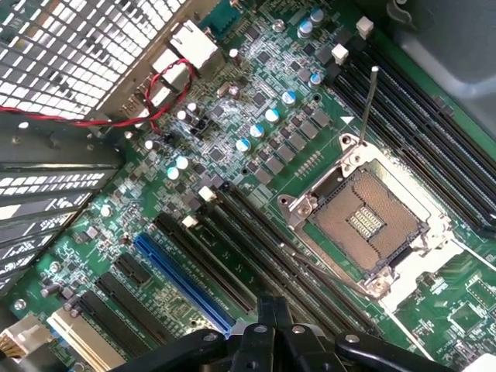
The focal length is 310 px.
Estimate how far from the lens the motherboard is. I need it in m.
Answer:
0.206 meters
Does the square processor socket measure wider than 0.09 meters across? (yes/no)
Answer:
No
